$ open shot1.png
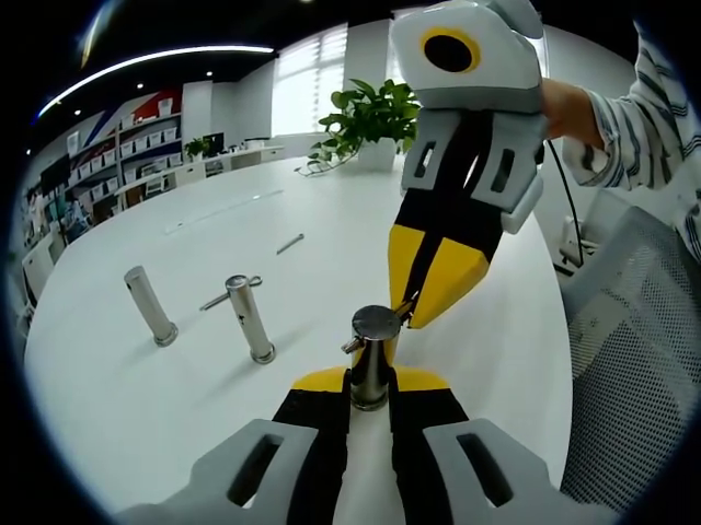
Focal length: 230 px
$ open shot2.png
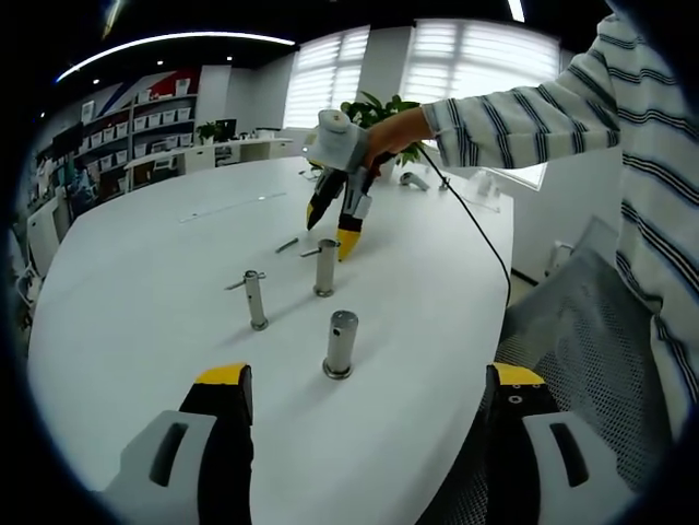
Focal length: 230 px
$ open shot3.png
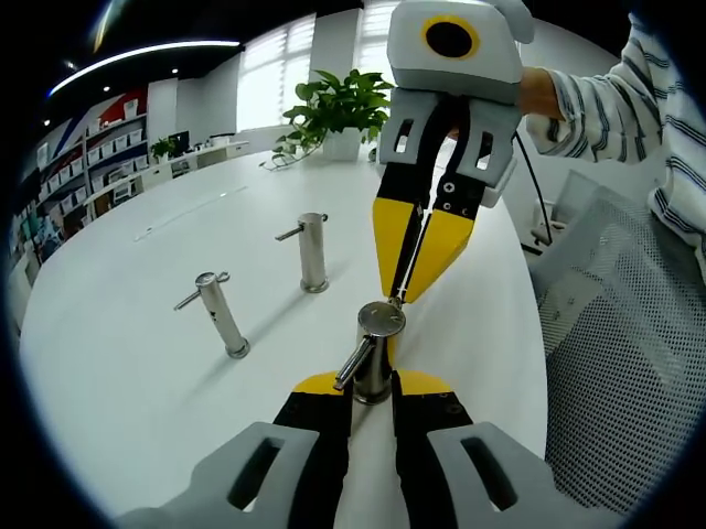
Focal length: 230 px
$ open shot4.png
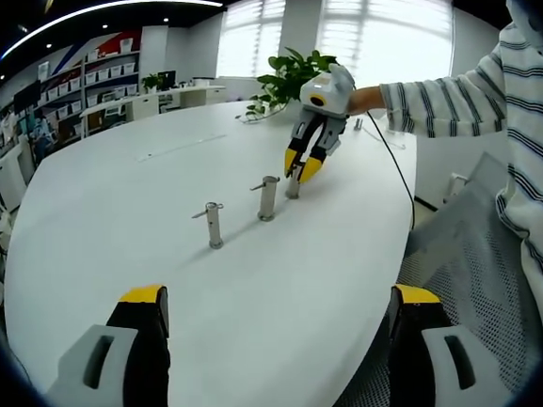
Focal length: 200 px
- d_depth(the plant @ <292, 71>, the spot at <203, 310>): 54.0 cm
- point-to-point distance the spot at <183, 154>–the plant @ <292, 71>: 59.1 cm
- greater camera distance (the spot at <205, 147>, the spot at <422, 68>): The spot at <422, 68>
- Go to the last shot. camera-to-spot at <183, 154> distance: 46.2 cm
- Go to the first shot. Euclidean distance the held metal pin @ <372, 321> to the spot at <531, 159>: 10.3 cm
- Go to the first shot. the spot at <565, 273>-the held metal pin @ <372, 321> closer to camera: The held metal pin @ <372, 321>
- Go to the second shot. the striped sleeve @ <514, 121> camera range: 20.0 cm
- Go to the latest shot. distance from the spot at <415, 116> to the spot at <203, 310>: 43.9 cm
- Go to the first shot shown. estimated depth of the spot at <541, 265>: 27.4 cm
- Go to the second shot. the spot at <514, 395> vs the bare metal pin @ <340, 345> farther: The bare metal pin @ <340, 345>
